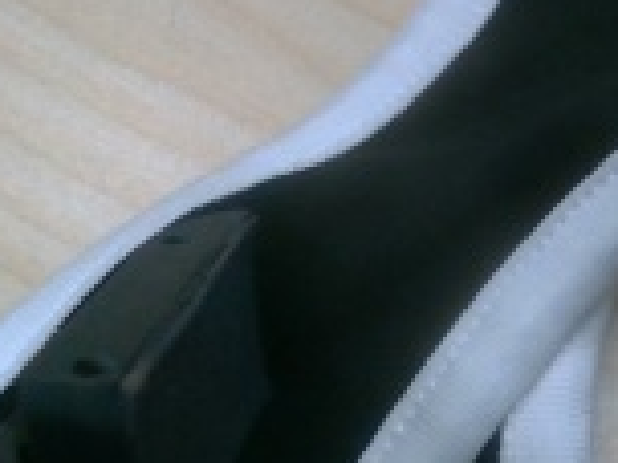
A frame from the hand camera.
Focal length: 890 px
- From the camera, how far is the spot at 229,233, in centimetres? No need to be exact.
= 9
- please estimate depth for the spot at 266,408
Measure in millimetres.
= 90
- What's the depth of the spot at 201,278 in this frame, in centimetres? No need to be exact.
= 8
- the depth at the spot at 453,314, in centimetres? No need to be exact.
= 9
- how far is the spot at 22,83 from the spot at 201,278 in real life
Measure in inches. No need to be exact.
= 3
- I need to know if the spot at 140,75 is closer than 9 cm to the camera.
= no
